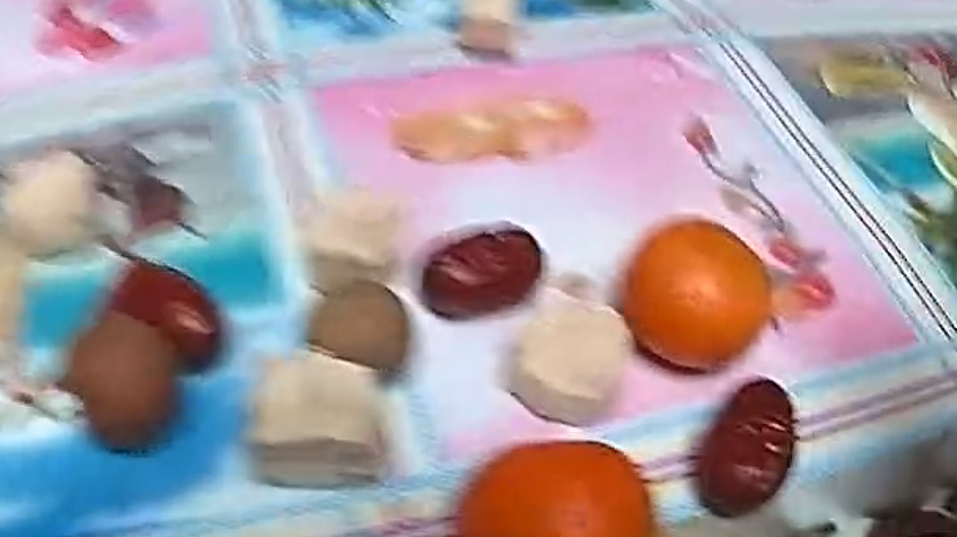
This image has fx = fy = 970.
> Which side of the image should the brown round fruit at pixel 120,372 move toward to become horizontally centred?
right
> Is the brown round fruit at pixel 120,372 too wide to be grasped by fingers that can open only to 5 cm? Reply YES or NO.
NO
